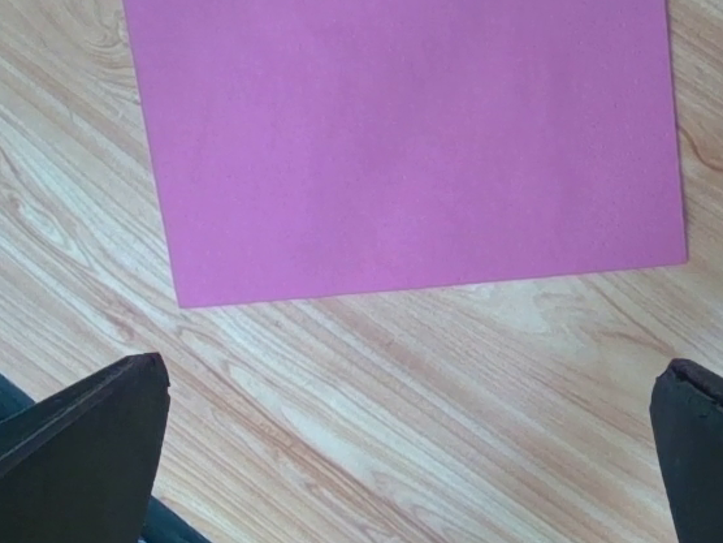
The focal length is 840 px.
- How far back from the lens is point (276, 466) (centimeters)? Use a full sentence.
- Relative to the camera, point (276, 466) sits at a depth of 35.3 centimeters.
- Give me the depth of point (382, 117). (in centimeters) Tell me briefly.
- The camera's distance to point (382, 117) comes out to 31.0 centimeters.
- camera to point (198, 25) longer than camera to point (715, 248)? (Y/N)
- Y.
- please estimate depth for point (650, 34)
(in centimeters) Tell me briefly.
- The camera's distance to point (650, 34) comes out to 27.4 centimeters.
- Tell me how far into the scene point (522, 74) sits, measured from the camera. (in centimeters) Use a full sentence.
- Seen from the camera, point (522, 74) lies at a depth of 29.1 centimeters.
- Work out how far point (566, 27) is from the camera's viewpoint. (in centimeters) Tell me briefly.
- Point (566, 27) sits 28.3 centimeters from the camera.
